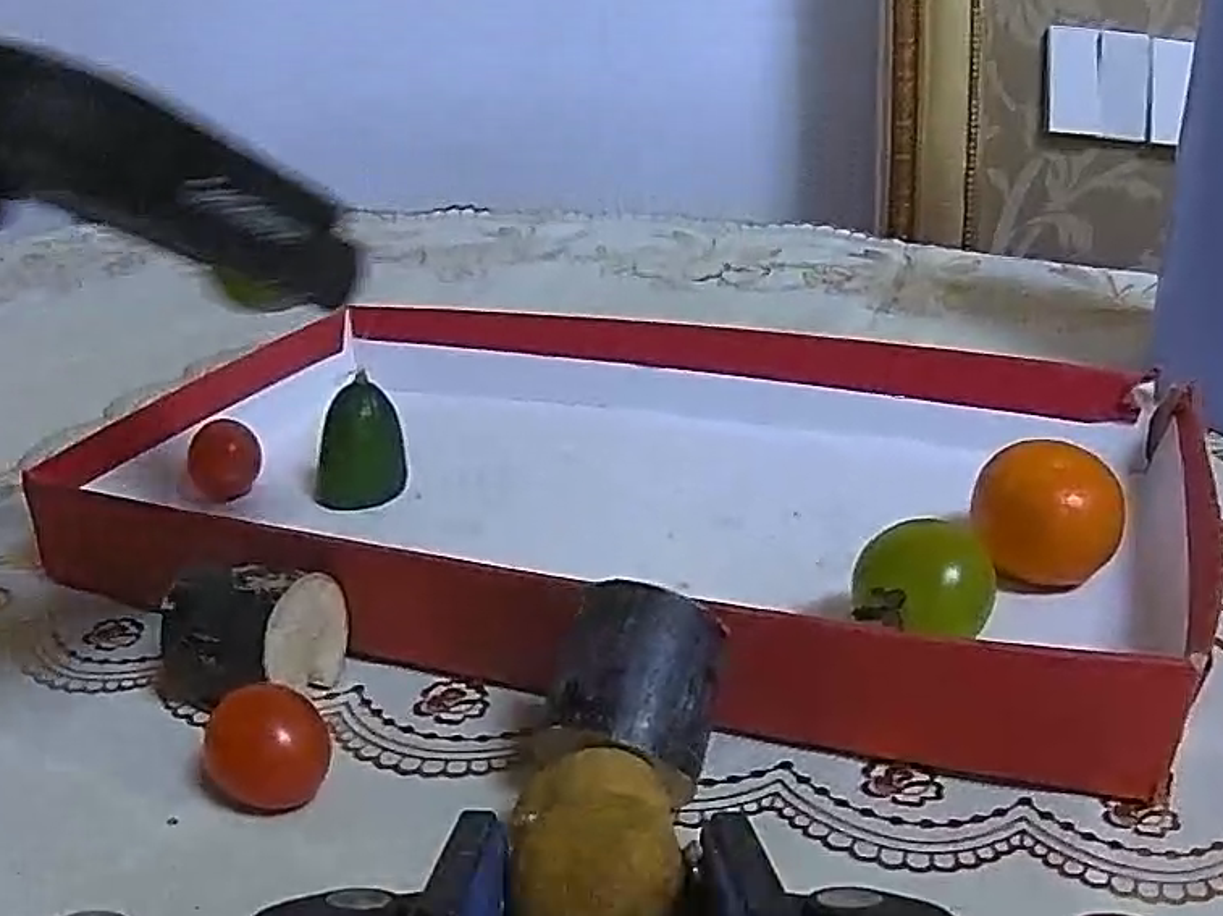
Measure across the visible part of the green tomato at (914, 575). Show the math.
Actual span: about 3.4 cm
Opposite edges: (854, 570), (995, 582)
Apparent span = sqrt((995 - 854)^2 + (582 - 570)^2) = 142 px
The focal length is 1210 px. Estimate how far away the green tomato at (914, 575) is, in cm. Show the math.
Depth = focal length * actual span / apparent span = 1210 * 3.4 / 142 = 29.0 cm
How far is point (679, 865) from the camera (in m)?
0.128
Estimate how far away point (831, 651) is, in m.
0.246
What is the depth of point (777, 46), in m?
0.996
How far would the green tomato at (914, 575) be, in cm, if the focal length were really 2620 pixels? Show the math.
Depth = focal length * actual span / apparent span = 2620 * 3.4 / 142 = 62.7 cm
